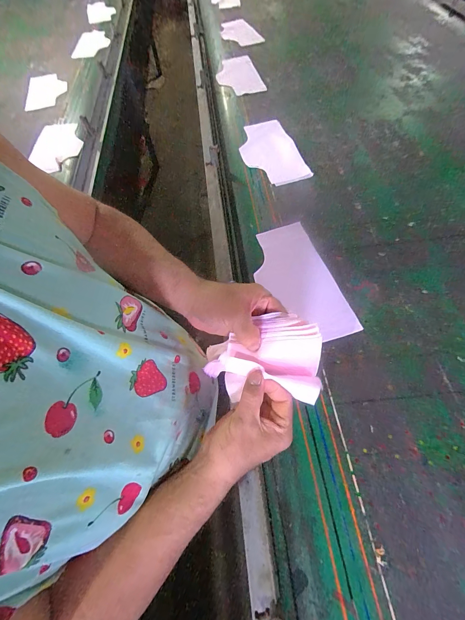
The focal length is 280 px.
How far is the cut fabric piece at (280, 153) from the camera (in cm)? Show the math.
Edges: (252, 124), (288, 183)
Physical size ≈ 22.1 cm
Apparent size = √((288 − 252)² + (183 − 124)²) = 69 px
Distance from the camera = focal length × physical size ÷ apparent size = 280 × 22.1 ÷ 69 = 89.7 cm
